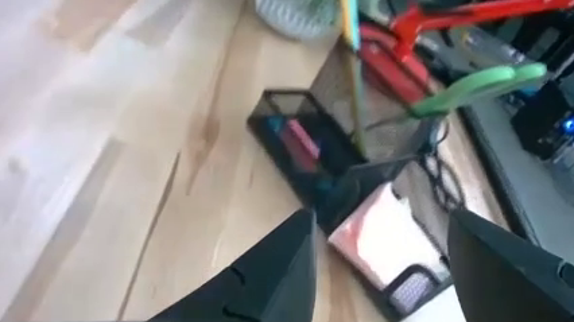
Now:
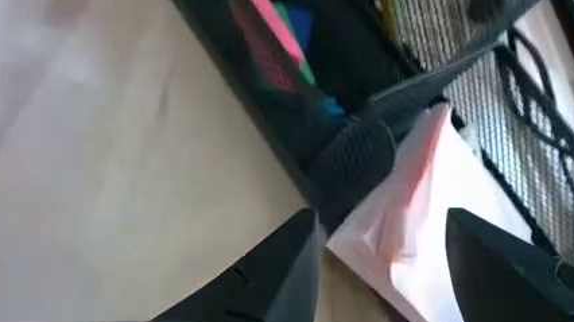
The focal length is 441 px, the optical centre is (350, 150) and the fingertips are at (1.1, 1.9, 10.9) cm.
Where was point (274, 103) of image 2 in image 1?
[301, 180]
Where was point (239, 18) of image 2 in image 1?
[287, 141]
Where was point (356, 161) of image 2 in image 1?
[341, 199]
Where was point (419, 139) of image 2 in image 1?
[373, 195]
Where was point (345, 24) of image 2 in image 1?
[336, 148]
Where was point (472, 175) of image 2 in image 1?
[403, 218]
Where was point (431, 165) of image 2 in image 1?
[375, 206]
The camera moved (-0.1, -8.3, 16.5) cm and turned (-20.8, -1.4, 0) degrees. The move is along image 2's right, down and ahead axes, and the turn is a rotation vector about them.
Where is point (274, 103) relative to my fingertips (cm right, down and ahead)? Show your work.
In image 1: (301, 180)
Lens distortion: small
Corrected for the turn = (301, 180) rotated by (20.8, 1.4, 0) degrees = (310, 16)
Parallax in y = 16 - 103 = -87 px
Pixels from centre = 16 - 150 = -134 px
Depth = (focal length · move down - pixels from centre · move ahead) / parallax = (441 · (-8.3) - (-134) · 16.5) / (-87) = (-3660.3 - (-2211)) / (-87) = -1449.3 / (-87) = 16.7 cm
Right of the camera = (x - centre x) · depth / focal length = (274 - 350) · 16.7 / 441 = -2.9 cm
Down from the camera = (y - centre y) · depth / focal length = (103 - 150) · 16.7 / 441 = -1.8 cm
Offset = (right, down, depth) - fingertips = (-2.9, -1.8, 16.7) - (1.1, 1.9, 10.9) = (-4.0, -3.7, 5.8) cm
If I closed now, would that point be between the fingertips? no
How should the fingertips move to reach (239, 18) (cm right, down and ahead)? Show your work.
In image 1: (287, 141)
Lens distortion: small
Corrected for the turn = (287, 141) rotated by (20.8, 1.4, 0) degrees = (294, -28)
Parallax in x = 294 - 239 = 55 px
Pixels from centre = 294 - 350 = -56 px
Depth = (focal length · move right - pixels from centre · move ahead) / parallax = (441 · (-0.1) - (-56) · 16.5) / 55 = (-44.1 - (-924)) / 55 = 879.9 / 55 = 16.0 cm
Right of the camera = (x - centre x) · depth / focal length = (239 - 350) · 16.0 / 441 = -4.0 cm
Down from the camera = (y - centre y) · depth / focal length = (18 - 150) · 16.0 / 441 = -4.8 cm
Offset = (right, down, depth) - fingertips = (-4.0, -4.8, 16.0) - (1.1, 1.9, 10.9) = (-5.1, -6.7, 5.1) cm
If I closed now, would that point be between the fingertips? no
